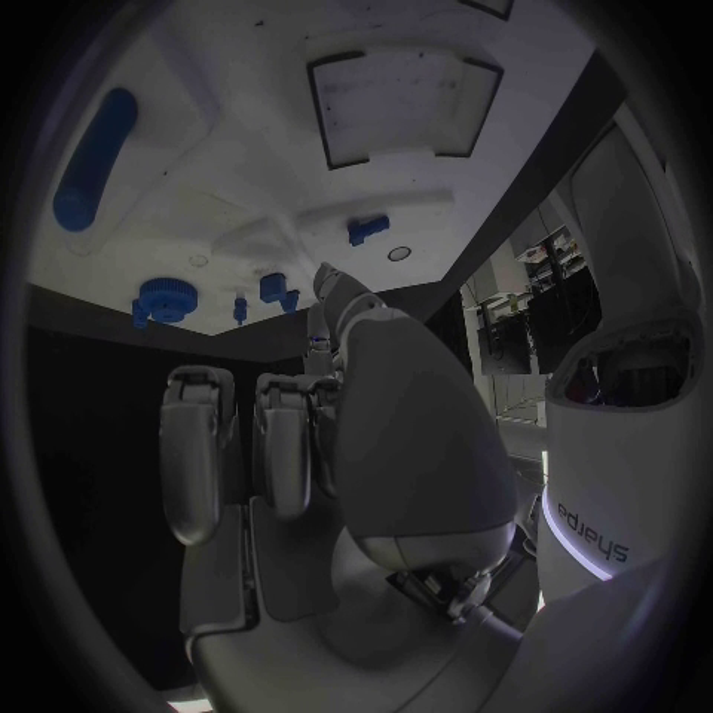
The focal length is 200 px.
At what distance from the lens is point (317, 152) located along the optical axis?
0.079 metres

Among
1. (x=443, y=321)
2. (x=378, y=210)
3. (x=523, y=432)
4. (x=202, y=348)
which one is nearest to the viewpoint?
(x=378, y=210)

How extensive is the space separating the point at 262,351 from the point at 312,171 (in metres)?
0.478

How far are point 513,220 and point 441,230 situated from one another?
0.302ft

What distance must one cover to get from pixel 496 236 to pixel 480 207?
0.077m

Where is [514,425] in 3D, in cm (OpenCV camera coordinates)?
(303.7, 104.2, 290.5)

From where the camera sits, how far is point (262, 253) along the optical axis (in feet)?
0.445

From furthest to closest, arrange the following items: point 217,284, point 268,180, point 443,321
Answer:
1. point 443,321
2. point 217,284
3. point 268,180

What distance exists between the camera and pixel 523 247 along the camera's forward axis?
721 millimetres

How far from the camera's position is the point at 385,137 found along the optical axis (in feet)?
0.203

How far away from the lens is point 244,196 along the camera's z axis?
0.092 meters

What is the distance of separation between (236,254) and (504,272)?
68.02 inches

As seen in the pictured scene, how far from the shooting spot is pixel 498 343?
54.91 inches

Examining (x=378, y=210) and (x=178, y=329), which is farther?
(x=178, y=329)

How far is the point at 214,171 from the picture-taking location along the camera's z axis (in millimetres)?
70

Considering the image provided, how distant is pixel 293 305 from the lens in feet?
0.675

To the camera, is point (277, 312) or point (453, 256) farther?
point (277, 312)

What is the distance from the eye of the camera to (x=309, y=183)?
97 mm

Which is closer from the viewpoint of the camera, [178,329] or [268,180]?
[268,180]

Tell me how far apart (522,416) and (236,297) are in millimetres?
4154

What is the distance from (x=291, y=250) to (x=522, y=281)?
6.258 feet

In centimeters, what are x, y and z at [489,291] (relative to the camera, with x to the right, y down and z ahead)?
(104.6, -39.1, 127.7)

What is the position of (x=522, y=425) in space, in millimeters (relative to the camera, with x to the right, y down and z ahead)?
(3073, 1008, 2744)
